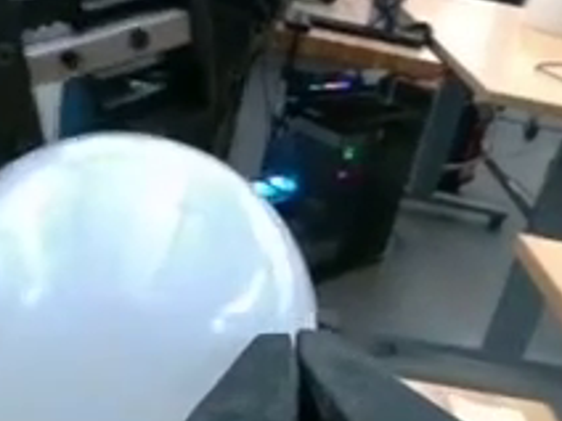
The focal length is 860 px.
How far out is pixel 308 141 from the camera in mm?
2338

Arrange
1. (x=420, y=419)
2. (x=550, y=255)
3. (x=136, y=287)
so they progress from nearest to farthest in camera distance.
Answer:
(x=420, y=419), (x=136, y=287), (x=550, y=255)

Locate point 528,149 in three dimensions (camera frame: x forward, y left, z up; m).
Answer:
(3.741, -1.030, 0.255)

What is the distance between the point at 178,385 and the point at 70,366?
0.01 meters

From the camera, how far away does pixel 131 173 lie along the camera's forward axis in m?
0.13

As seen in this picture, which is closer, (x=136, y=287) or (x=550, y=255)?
(x=136, y=287)

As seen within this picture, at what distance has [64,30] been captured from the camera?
8.73 inches

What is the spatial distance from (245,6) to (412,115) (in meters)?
2.32

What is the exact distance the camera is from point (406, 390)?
87mm

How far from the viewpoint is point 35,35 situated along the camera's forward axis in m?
0.21

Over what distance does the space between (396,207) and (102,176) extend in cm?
254.8

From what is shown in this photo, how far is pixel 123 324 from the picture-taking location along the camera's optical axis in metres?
0.11

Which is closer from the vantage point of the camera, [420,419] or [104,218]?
[420,419]

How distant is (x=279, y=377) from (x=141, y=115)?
0.555 ft

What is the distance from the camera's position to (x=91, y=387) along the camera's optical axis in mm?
110

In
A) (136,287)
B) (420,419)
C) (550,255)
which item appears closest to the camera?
(420,419)

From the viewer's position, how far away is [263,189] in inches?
95.58

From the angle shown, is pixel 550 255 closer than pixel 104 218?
No

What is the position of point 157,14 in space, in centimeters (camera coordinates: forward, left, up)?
(23.6, 3.4, 5.4)

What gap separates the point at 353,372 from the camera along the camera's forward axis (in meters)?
0.09

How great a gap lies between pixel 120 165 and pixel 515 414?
0.80 meters

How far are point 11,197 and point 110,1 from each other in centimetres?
11.8

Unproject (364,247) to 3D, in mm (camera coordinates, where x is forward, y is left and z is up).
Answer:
(2567, -238, -110)
